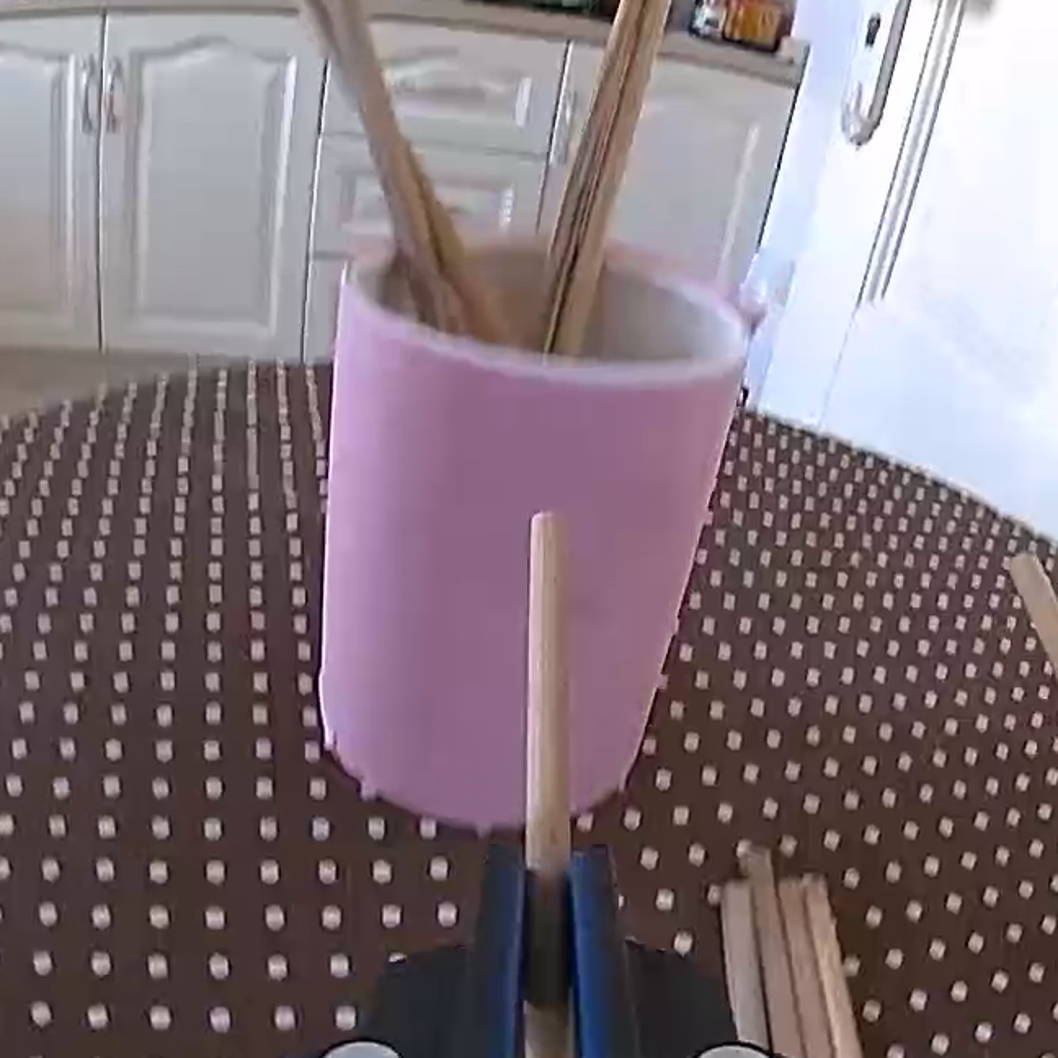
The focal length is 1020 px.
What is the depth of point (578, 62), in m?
1.497
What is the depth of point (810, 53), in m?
1.488
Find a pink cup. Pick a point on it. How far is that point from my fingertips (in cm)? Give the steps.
Where the fingertips would meet: pixel (548, 893), depth ≈ 13.1 cm
Pink cup: pixel (454, 438), depth ≈ 16.6 cm
Ahead = object depth − fingertip depth = 16.6 − 13.1 = 3.5 cm
Right of the fingertips ≈ -1.6 cm
Down from the fingertips ≈ -6.6 cm
Straight-line distance = √(ahead² + right² + down²) = √(3.5² + (-1.6)² + (-6.6)²) = 7.6 cm
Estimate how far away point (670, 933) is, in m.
0.204
